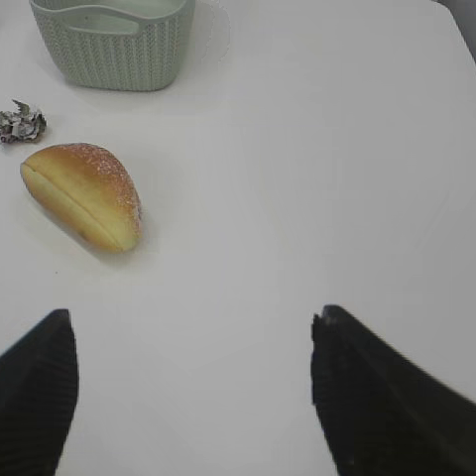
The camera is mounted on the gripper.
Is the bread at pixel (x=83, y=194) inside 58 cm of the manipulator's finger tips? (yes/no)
yes
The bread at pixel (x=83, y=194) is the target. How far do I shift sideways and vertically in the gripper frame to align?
left: 7.7 cm, down: 5.9 cm
